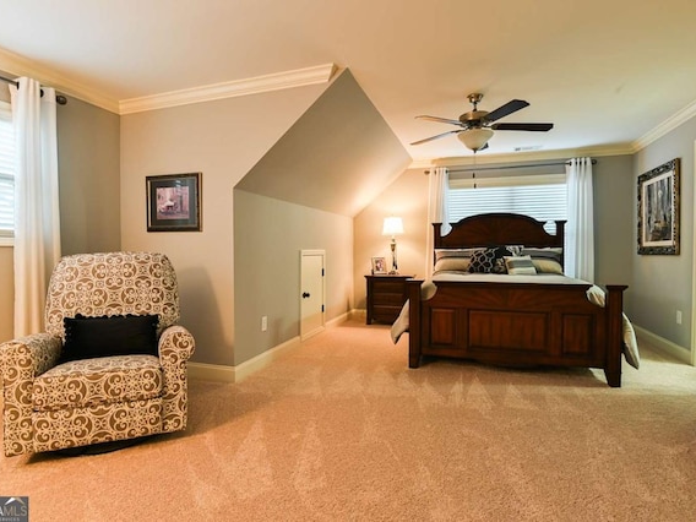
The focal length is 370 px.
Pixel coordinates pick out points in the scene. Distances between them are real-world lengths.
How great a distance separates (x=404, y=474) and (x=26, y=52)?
3.46 m

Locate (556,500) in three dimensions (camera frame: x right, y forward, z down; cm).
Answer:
(87, 157, 100)

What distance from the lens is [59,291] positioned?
7.65 ft

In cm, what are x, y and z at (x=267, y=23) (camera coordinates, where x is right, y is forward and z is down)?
(-47, 217, -138)

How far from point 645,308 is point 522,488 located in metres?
3.86

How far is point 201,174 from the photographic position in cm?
309

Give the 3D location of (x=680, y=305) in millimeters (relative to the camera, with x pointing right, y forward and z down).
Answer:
(3188, 3611, 429)

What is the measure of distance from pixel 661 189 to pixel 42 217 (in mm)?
5635

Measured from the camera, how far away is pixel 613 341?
291 cm

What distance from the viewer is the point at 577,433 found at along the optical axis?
2.14 m

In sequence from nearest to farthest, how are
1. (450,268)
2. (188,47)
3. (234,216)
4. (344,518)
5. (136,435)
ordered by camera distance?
(344,518) → (136,435) → (188,47) → (234,216) → (450,268)

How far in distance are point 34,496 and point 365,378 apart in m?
2.10

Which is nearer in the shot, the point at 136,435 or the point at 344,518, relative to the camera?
the point at 344,518

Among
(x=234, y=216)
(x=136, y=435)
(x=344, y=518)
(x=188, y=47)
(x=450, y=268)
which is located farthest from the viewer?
(x=450, y=268)

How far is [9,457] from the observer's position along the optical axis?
187cm

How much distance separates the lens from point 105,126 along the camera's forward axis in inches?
126

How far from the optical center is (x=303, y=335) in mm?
4179

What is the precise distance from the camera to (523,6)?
2035 mm

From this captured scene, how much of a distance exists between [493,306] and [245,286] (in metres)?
2.12

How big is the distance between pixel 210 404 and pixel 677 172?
15.2ft

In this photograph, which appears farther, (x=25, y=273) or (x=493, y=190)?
(x=493, y=190)

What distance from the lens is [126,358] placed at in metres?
2.09

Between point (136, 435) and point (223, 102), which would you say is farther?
point (223, 102)
